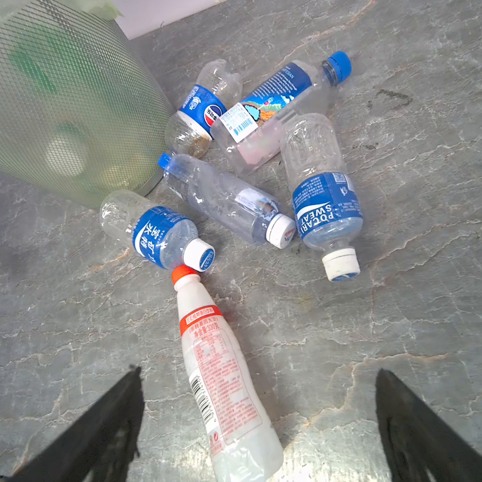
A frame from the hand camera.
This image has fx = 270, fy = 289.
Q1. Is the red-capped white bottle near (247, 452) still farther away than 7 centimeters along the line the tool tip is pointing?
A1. no

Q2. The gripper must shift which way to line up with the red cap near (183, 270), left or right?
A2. left

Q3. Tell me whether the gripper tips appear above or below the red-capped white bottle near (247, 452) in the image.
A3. above

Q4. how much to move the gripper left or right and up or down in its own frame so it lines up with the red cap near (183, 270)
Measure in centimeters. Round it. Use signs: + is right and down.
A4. -8, 9

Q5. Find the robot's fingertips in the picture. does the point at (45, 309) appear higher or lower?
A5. higher

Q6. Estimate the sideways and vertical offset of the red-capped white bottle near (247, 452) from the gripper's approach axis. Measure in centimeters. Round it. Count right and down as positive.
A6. -1, 15

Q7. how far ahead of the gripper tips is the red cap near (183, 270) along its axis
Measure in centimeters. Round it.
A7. 20

